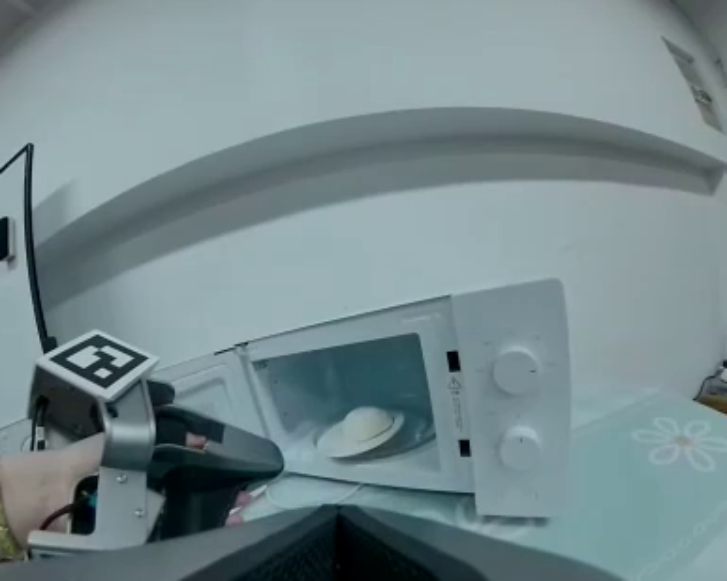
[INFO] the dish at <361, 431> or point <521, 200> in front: The dish at <361, 431>.
